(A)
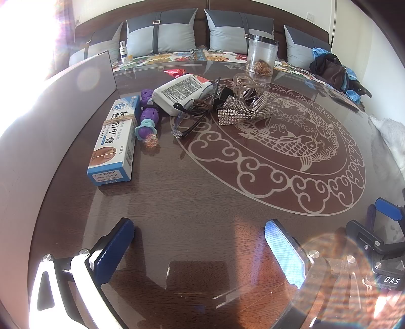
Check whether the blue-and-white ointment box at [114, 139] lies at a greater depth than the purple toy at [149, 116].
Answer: Nope.
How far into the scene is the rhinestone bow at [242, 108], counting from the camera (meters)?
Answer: 0.174m.
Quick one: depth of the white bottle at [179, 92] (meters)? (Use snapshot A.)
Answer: 0.194m.
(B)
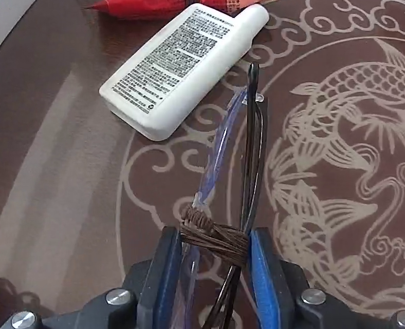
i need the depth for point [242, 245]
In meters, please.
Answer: 0.137m.
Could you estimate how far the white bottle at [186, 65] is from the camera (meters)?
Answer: 0.159m.
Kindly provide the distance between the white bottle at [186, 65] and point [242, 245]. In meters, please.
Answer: 0.094m.
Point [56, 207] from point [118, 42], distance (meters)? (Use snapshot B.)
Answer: 0.113m.
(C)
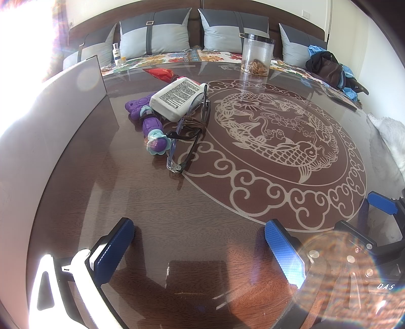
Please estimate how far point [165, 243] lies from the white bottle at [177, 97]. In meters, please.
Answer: 0.172m.
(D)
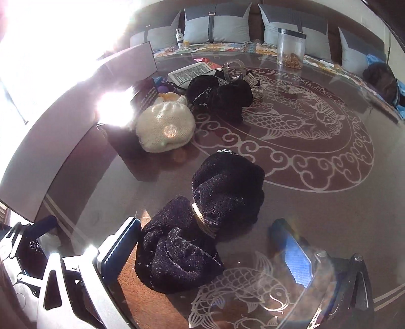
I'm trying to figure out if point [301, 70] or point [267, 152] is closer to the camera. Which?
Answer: Point [267, 152].
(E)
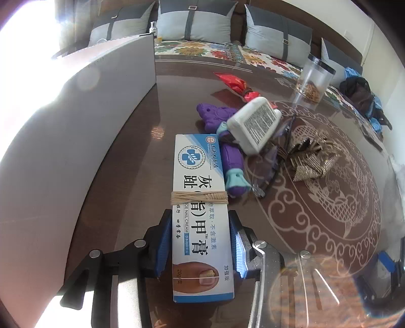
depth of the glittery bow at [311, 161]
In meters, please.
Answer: 0.141m.
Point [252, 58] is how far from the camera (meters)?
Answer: 0.630m.
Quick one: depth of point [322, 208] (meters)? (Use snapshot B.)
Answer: 0.148m.
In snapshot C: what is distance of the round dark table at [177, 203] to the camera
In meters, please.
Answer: 0.126m.
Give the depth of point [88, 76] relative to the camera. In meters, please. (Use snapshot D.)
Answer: 0.187m.
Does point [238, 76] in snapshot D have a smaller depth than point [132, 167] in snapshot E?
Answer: Nope.
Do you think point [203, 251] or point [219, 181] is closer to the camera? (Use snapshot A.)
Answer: Point [203, 251].
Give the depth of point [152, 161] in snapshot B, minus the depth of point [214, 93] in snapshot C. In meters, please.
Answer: -0.080m.
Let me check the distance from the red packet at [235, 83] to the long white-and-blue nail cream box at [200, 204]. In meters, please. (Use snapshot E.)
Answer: 0.211m.
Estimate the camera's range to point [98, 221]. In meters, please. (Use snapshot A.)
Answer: 0.113m.
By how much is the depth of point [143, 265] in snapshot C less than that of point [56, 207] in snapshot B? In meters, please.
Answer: 0.063m.
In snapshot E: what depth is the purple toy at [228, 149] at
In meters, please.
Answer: 0.145m.
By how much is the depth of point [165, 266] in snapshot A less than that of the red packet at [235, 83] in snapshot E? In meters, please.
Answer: 0.122m.
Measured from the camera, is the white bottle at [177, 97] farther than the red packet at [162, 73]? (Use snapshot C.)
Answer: Nope.
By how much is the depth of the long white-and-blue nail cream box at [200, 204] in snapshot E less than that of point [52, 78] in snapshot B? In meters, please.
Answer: 0.082m.
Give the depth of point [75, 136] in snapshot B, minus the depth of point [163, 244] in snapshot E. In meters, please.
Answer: 0.091m.
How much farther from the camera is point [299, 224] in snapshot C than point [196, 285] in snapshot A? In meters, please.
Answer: 0.024m.
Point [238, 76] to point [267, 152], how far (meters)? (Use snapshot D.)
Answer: 0.136m.
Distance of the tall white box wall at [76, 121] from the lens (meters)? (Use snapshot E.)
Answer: 0.095m.
